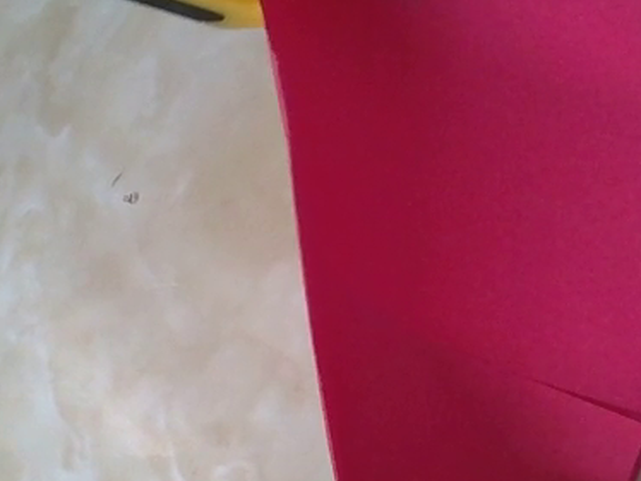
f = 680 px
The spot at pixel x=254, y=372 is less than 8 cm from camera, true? Nope.
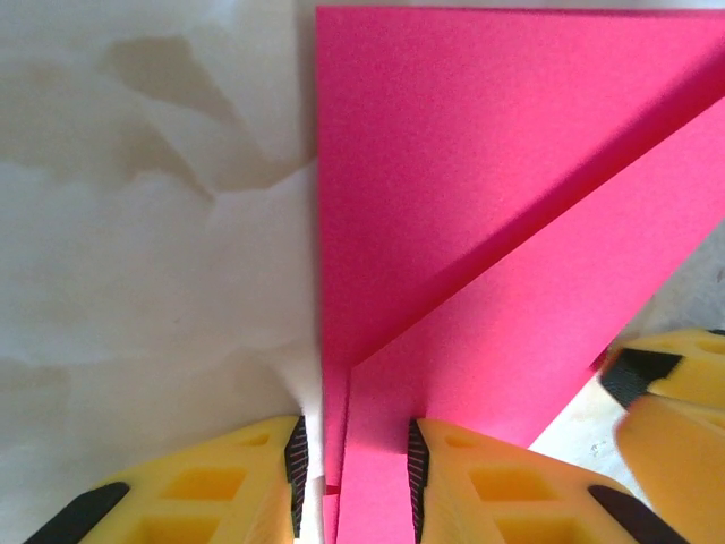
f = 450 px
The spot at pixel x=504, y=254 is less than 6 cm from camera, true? Nope.
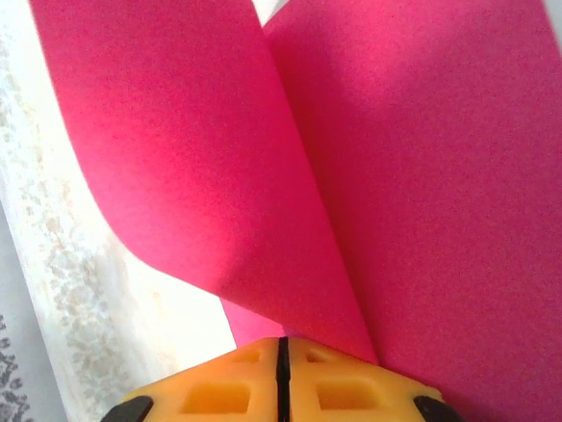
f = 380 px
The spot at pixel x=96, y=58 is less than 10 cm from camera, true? Yep.
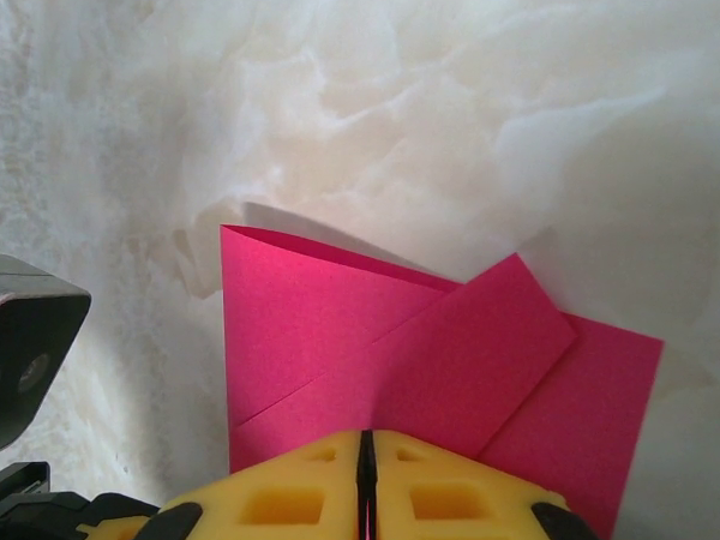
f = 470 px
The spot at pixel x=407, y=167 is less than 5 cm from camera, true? Nope.
